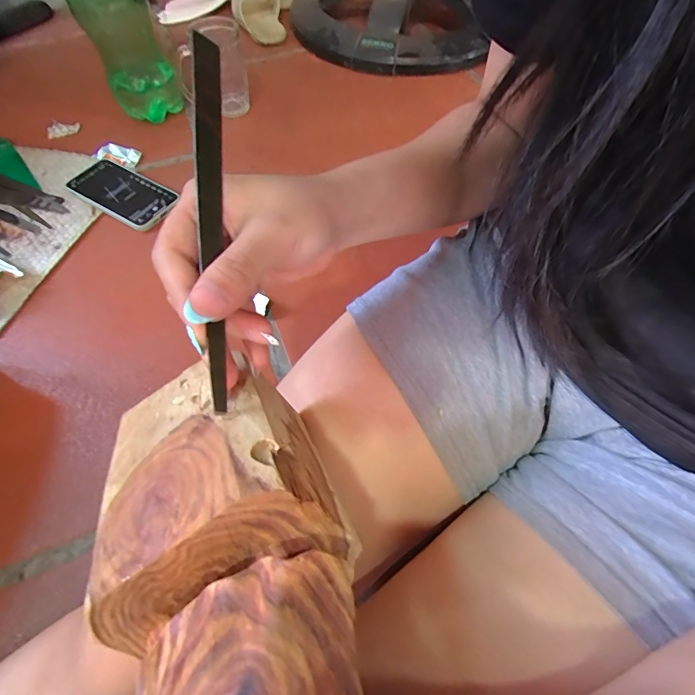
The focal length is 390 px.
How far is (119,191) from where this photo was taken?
55.7 cm

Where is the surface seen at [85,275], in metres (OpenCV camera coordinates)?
(-0.335, -0.091, 0.495)

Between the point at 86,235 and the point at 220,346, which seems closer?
the point at 220,346

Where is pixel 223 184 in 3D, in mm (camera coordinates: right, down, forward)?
(-61, -81, 192)

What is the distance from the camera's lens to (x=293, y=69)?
75.8cm

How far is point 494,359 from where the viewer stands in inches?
10.30

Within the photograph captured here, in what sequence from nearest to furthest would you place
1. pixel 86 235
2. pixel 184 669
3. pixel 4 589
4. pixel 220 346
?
pixel 184 669 → pixel 220 346 → pixel 4 589 → pixel 86 235

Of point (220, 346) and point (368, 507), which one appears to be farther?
point (368, 507)

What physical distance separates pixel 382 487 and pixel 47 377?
39.0 centimetres

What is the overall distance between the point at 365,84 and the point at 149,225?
504 mm

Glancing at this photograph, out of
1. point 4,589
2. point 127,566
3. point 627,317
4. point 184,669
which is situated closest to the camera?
point 184,669

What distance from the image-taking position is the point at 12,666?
0.244m

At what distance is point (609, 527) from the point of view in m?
0.202

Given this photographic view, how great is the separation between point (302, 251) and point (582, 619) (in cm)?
21.7

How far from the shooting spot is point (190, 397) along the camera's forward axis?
196 mm

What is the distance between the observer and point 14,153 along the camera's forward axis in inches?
24.13

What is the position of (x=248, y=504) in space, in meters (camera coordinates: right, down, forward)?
(-0.034, 0.054, 0.132)

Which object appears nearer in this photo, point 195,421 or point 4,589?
point 195,421

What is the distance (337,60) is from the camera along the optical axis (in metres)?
0.752

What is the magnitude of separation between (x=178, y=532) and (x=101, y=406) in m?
0.333

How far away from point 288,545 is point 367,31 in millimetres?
913

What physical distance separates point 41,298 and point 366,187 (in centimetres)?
45.4

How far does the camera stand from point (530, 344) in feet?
0.856
